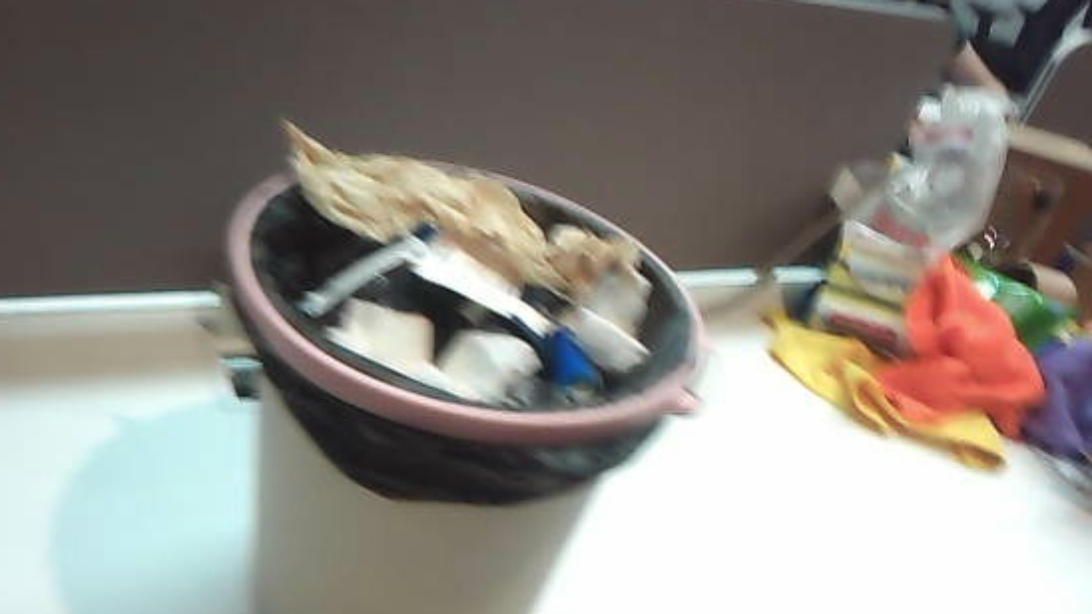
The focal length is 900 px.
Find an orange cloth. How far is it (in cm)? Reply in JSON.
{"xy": [969, 363], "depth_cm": 94.2}
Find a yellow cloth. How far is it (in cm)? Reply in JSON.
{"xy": [837, 367], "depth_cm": 97.0}
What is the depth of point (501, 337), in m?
0.48
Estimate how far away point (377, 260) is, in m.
0.48
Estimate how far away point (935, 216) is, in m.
0.99
